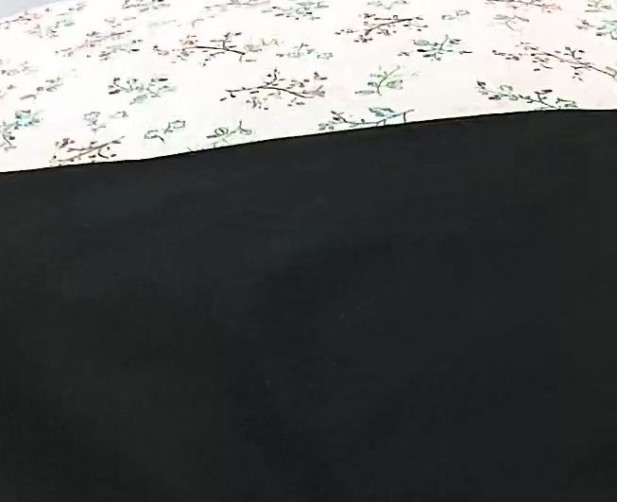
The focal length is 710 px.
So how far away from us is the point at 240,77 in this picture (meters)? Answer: 0.373 m
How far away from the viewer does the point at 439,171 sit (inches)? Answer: 10.3 in
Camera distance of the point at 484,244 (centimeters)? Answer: 22.3 cm
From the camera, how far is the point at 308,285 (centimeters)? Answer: 21.2 cm
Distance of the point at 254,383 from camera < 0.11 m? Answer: Nope
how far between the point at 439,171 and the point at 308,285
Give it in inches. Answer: 3.2 in
